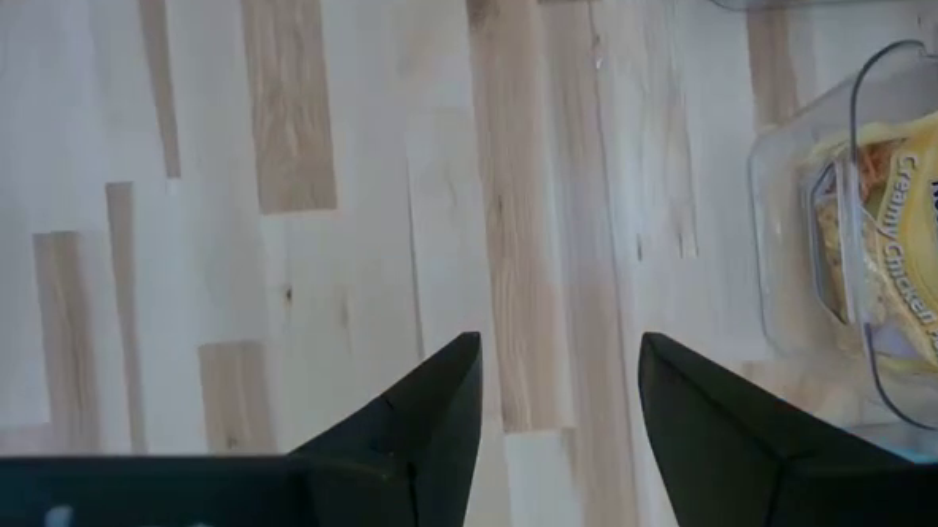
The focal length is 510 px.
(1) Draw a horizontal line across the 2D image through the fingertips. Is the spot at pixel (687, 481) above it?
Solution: No.
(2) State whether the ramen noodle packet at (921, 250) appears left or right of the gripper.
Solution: The answer is right.
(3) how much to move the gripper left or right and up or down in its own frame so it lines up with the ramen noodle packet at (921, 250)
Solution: It's 19.9 cm to the right and 2.6 cm down.
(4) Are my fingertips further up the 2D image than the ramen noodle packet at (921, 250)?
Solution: No.
